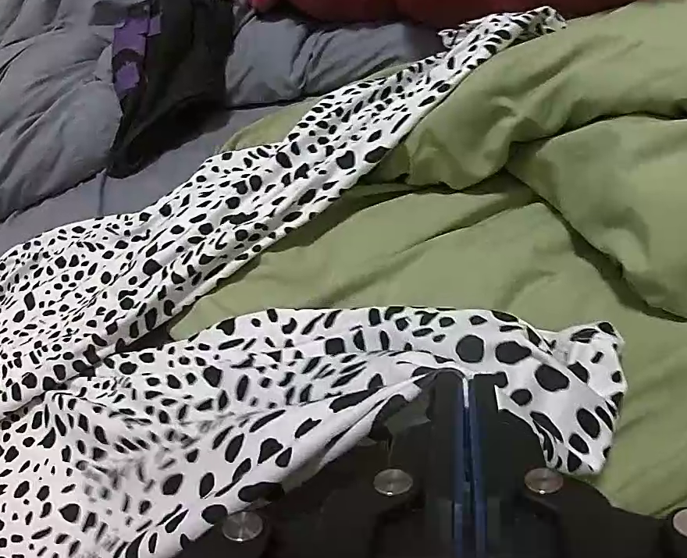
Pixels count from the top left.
(1) Depth of the surface at x=485, y=556 from the viewer?
[A] 6.5 centimeters
[B] 4.1 centimeters
Solution: A
(2) Do you think the surface at x=659, y=489 or the surface at x=97, y=185 is closer to the camera?
[A] the surface at x=97, y=185
[B] the surface at x=659, y=489
Solution: B
(3) What's the depth of the surface at x=38, y=200 in this frame?
[A] 30.2 centimeters
[B] 14.9 centimeters
[C] 7.4 centimeters
[D] 61.2 centimeters
Solution: D
(4) What's the range from the camera to the surface at x=250, y=165?
[A] 69.9 centimeters
[B] 109.4 centimeters
[C] 28.6 centimeters
[D] 44.7 centimeters
Solution: D
(5) what is distance of the surface at x=475, y=128 to the camera
[A] 14.9 centimeters
[B] 32.0 centimeters
Solution: B
(6) Measure how far the surface at x=485, y=556 and the surface at x=38, y=200 are from each other.
[A] 108.8 centimeters
[B] 74.8 centimeters
Solution: B
(7) camera to the surface at x=160, y=46 distance pls
[A] 106.9 centimeters
[B] 56.2 centimeters
[C] 29.6 centimeters
Solution: B
(8) What's the 3D distance the surface at x=659, y=489 to the surface at x=475, y=128?
[A] 77.7 centimeters
[B] 15.4 centimeters
[C] 26.4 centimeters
[D] 45.3 centimeters
Solution: C
